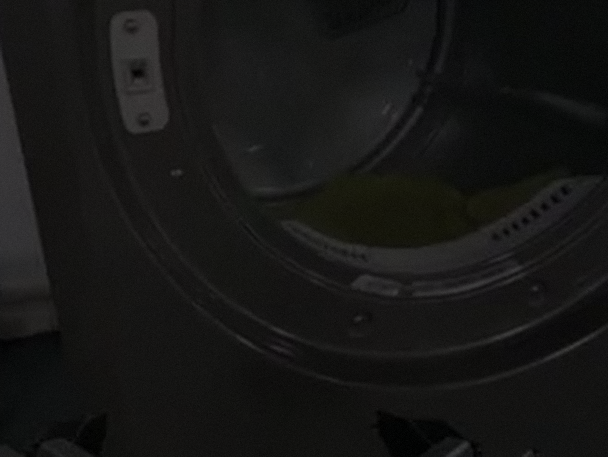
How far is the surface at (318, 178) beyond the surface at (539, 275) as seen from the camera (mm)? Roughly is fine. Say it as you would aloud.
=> Forty-three millimetres
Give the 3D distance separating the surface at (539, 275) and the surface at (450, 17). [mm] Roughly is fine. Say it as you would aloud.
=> Fifty-one millimetres
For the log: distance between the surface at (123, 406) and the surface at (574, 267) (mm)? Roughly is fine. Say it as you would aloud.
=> Thirty-two millimetres
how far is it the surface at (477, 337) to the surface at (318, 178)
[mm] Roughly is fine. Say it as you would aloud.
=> Forty-seven millimetres
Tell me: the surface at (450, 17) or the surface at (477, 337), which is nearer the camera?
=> The surface at (477, 337)
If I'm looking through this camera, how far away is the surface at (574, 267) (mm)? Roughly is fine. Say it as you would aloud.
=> Forty-four millimetres
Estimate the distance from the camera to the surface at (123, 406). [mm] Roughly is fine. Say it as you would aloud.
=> Thirty-six millimetres
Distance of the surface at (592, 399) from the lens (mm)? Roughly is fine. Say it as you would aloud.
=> Forty-seven millimetres
